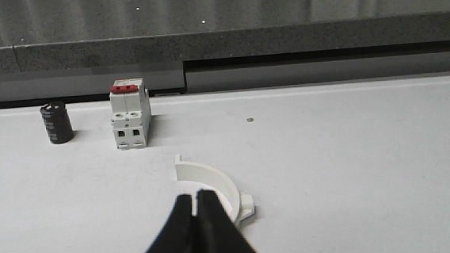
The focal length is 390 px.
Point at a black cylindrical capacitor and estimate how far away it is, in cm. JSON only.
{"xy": [55, 113], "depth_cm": 47.8}
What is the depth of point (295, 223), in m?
0.344
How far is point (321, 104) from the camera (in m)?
0.524
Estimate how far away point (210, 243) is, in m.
0.085
